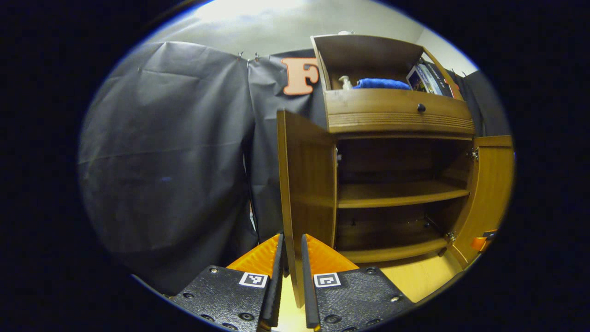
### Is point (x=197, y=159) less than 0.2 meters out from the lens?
No

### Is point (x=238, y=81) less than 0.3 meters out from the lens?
No

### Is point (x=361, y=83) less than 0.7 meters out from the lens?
Yes

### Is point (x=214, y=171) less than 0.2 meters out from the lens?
No

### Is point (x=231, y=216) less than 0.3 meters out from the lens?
No

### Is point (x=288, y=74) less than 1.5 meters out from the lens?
Yes

